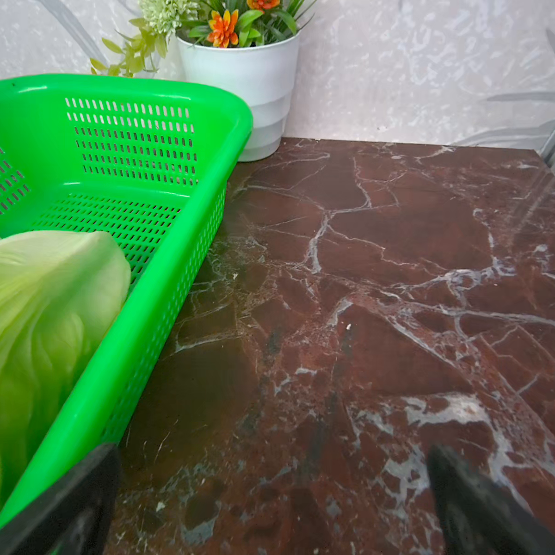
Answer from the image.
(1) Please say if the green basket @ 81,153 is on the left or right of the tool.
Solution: Hmm, left.
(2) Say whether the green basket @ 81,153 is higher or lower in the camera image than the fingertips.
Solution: The green basket @ 81,153 is higher in the camera image.
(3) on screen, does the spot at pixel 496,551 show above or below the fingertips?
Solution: In the image, the spot at pixel 496,551 is below the fingertips.
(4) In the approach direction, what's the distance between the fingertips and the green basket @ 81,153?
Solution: Around 28.8 centimeters forward.
